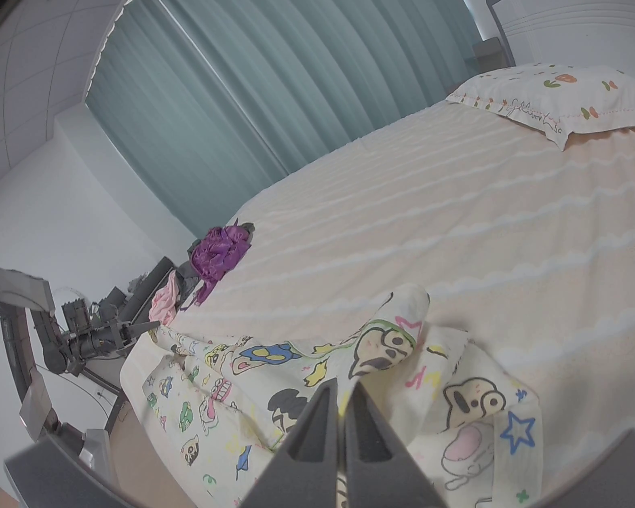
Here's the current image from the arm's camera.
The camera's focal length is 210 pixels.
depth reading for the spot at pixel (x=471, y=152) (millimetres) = 326
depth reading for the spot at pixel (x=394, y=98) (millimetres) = 1119
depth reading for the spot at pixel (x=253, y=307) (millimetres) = 364
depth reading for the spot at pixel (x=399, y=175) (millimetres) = 418
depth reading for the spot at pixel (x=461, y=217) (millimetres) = 229
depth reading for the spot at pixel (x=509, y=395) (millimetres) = 76
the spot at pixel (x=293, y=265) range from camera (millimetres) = 390
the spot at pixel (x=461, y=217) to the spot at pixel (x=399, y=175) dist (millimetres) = 225
